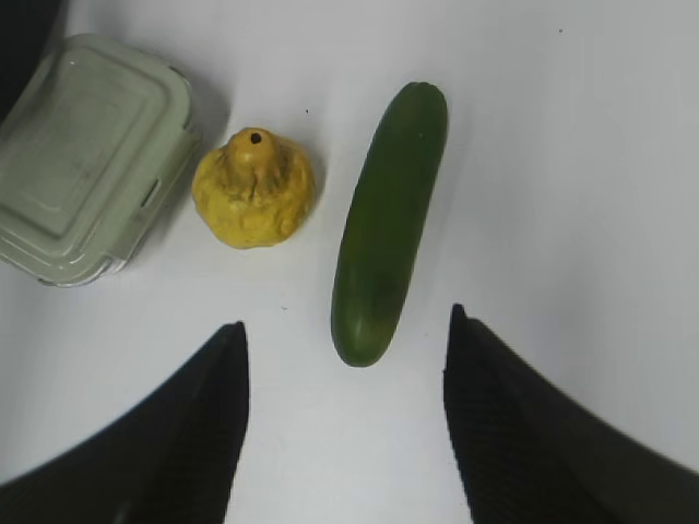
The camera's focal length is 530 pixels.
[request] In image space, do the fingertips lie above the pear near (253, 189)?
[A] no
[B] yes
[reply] A
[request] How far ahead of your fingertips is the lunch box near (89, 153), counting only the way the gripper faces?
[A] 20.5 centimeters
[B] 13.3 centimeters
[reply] A
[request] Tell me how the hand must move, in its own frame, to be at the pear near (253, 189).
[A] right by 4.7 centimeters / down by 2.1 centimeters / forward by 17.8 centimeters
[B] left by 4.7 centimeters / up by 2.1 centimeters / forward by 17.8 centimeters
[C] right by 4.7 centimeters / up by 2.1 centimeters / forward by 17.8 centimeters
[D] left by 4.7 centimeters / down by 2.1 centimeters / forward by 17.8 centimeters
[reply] D
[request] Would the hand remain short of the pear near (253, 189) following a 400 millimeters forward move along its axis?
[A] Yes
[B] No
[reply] B
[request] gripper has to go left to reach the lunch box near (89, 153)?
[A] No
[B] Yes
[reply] B
